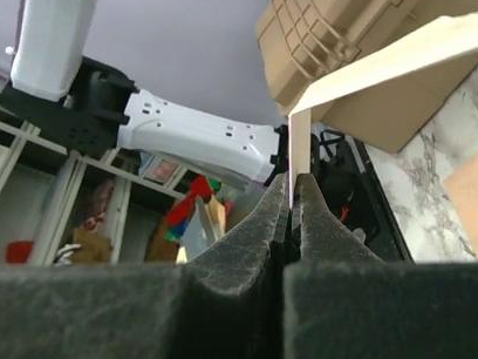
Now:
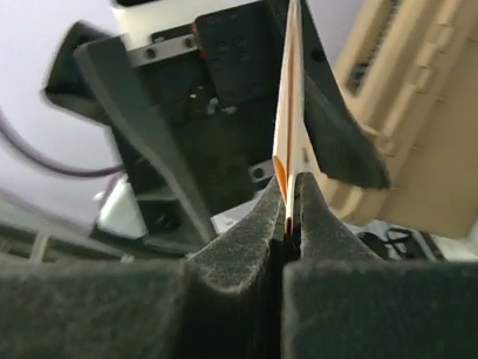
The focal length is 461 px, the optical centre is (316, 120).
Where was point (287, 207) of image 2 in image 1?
moved
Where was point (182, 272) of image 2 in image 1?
on the gripper
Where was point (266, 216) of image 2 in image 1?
on the gripper
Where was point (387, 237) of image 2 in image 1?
[321, 137]
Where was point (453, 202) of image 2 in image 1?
[396, 119]
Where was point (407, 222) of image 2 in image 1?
[345, 128]
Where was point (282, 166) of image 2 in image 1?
moved
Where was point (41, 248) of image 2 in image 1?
out of view
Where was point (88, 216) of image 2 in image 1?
[7, 62]
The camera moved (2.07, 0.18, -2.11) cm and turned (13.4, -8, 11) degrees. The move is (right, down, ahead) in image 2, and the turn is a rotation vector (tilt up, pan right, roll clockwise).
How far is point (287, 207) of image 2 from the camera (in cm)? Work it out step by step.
In image 1: it moved, so can't triangulate
Depth by eye: about 11.0 cm
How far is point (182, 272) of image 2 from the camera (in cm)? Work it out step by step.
In image 1: it moves with the camera, so can't triangulate
Depth by eye: about 4.0 cm
